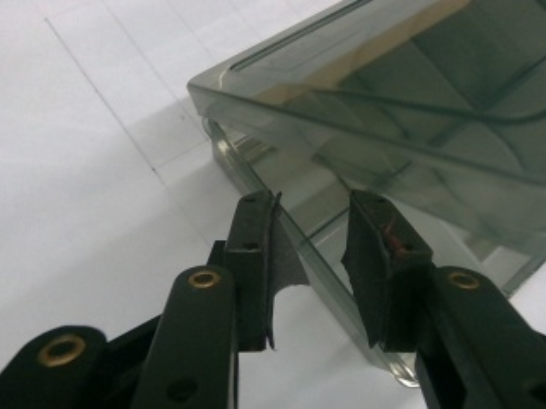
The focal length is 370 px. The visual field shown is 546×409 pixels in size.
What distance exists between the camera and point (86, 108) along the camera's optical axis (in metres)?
0.18

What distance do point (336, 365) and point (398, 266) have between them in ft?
0.34

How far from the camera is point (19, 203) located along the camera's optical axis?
6.35 inches

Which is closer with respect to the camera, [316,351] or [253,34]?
[316,351]

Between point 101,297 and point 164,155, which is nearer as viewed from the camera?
point 101,297

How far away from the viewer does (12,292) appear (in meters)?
0.15

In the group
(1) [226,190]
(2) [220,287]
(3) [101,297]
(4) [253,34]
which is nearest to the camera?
(2) [220,287]

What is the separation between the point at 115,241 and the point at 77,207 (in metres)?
0.02

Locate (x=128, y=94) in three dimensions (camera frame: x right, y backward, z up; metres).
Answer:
(-0.072, -0.185, 0.055)

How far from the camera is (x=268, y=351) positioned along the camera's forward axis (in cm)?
15.8

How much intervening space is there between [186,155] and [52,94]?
0.238 feet

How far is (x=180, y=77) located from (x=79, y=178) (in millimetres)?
72

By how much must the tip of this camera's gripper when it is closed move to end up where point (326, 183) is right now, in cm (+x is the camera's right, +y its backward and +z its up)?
(1.5, -6.6, 1.7)

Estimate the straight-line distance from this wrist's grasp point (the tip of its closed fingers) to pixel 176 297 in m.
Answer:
0.05

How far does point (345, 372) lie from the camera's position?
0.526 ft

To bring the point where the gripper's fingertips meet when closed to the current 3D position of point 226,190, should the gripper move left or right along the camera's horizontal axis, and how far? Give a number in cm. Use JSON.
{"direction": "left", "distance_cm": 3.3}

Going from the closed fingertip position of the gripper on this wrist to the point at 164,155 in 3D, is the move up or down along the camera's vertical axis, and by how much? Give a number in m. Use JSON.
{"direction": "up", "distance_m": 0.030}

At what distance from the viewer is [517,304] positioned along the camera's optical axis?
182 millimetres

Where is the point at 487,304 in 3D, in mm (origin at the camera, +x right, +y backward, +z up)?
(37, -64, -17)

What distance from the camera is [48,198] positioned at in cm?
16.4

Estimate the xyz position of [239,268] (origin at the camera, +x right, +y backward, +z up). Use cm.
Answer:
(-0.7, -7.9, -1.4)

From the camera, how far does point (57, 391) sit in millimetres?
51

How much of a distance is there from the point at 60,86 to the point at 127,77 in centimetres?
3.2

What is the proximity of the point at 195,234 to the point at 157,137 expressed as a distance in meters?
0.05

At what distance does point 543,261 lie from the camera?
0.624ft

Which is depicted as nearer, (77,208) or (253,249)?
(253,249)

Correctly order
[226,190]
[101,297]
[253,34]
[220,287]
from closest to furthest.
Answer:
[220,287]
[101,297]
[226,190]
[253,34]
